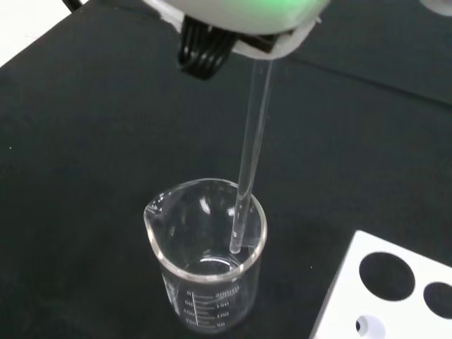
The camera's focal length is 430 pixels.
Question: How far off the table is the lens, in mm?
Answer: roughly 312 mm

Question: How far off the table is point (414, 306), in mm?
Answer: roughly 85 mm

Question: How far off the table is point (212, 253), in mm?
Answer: roughly 23 mm

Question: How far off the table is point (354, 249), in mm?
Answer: roughly 84 mm

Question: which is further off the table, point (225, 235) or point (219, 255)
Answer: point (225, 235)

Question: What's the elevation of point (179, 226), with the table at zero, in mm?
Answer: roughly 72 mm

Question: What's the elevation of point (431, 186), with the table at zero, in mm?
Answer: roughly 0 mm

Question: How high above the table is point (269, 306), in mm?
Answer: roughly 0 mm

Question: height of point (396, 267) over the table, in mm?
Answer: roughly 81 mm

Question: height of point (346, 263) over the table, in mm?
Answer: roughly 84 mm

